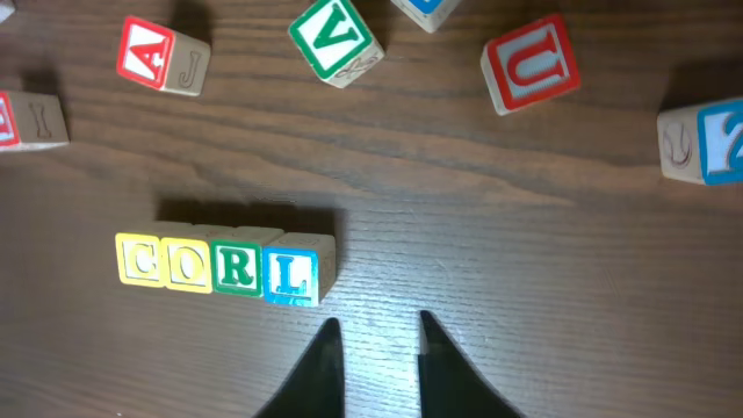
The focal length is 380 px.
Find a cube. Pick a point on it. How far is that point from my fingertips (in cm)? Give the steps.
Where the fingertips would meet: pixel (366, 345), depth ≈ 9.5 cm
Cube: pixel (164, 57), depth ≈ 18.3 cm
Forward = object depth - fingertip depth = 18.3 - 9.5 = 8.8 cm
Right of the fingertips ≈ -9.9 cm
Down from the fingertips ≈ -10.8 cm
Distance = sqrt(forward^2 + right^2 + down^2) = sqrt(8.8^2 + (-9.9)^2 + (-10.8)^2) = 17.1 cm
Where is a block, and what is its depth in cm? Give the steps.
Position in the image: (529, 67)
Edge pixels: (517, 30), (542, 100)
Span in the image = sqrt((542 - 517)^2 + (100 - 30)^2) = 74 px
Physical span ≈ 2.9 cm
Distance from the camera = focal length * physical span / span in the image = 380 * 2.9 / 74 = 14.9 cm
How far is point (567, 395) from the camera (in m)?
0.202
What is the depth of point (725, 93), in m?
0.163
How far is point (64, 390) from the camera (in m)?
0.283
